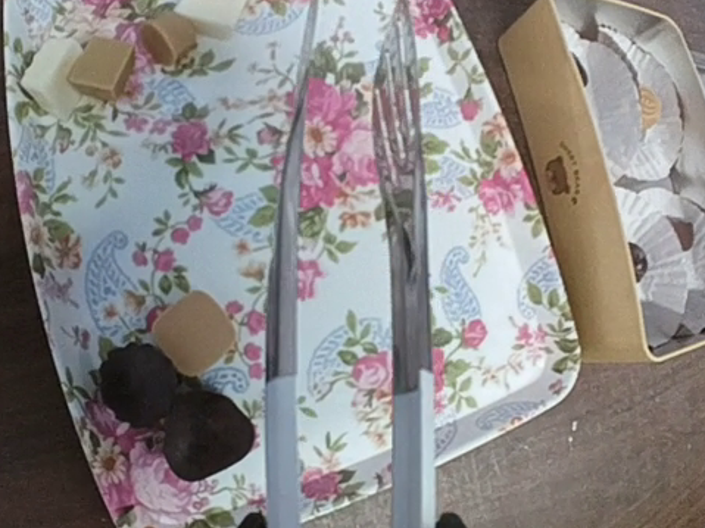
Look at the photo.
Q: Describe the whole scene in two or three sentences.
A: A pair of metal tongs is held over a light-coloured tray with pink flowers and blue paisley shapes. Small brown, cream and dark pieces that look like sweets sit in groups on the tray. To the right, a tan box with a bear logo holds white paper cups, all on a dark wooden surface.
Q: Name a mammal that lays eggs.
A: The platypus
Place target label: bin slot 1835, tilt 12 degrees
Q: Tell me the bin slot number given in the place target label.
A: The bin slot number is 1835.
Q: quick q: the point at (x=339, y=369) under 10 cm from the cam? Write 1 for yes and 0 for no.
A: 0
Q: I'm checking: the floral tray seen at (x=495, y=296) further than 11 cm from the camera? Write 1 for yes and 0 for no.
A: 1
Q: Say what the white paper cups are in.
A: The tan box
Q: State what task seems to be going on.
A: Small sweet-looking pieces seem to be getting moved between the floral tray and the box with tongs.
